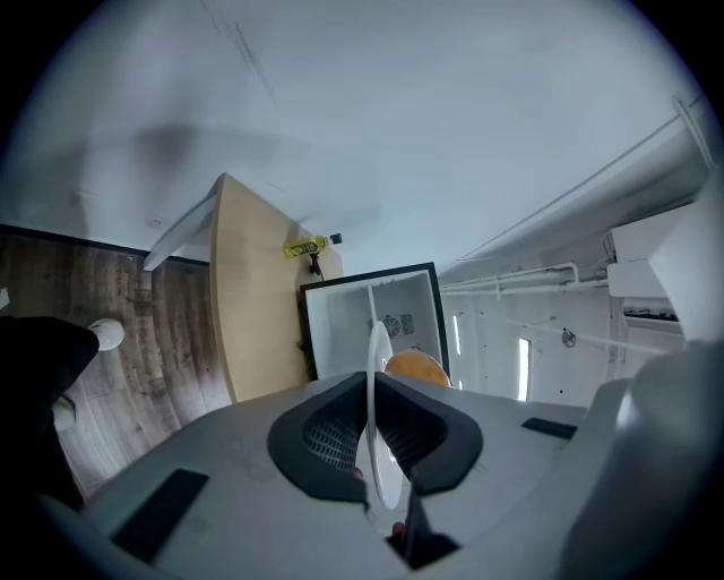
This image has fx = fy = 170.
the spot at pixel 251,231 distance from lens = 40.3cm
line length the spot at pixel 251,231 to the spot at pixel 405,433 = 52.0cm
measured depth of the spot at pixel 492,241 = 137.7cm
line length the spot at pixel 223,296 to the spot at pixel 500,228 = 154.0cm
the spot at pixel 405,433 observed depth = 7.3cm
